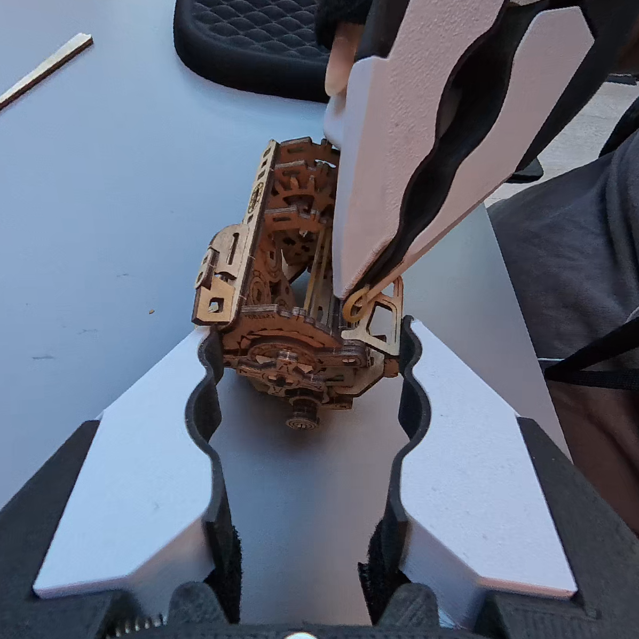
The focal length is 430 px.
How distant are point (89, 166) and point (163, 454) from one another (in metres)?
0.211

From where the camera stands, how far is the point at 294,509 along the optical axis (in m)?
0.164

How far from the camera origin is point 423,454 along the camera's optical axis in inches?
3.17

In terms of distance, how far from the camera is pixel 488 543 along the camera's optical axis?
64 mm

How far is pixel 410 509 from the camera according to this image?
69mm

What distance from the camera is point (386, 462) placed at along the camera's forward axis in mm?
182

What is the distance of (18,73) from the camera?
0.265 m

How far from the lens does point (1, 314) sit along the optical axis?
0.603 feet

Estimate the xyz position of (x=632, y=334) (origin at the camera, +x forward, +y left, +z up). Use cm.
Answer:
(22.2, -16.0, -1.0)

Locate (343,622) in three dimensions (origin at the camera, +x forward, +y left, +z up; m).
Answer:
(0.146, -0.009, -0.112)

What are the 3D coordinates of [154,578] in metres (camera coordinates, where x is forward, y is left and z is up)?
(0.061, 0.025, -0.039)

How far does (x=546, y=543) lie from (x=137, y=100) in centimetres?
30.3

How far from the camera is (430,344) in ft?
0.383

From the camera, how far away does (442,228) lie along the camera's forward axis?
135 millimetres
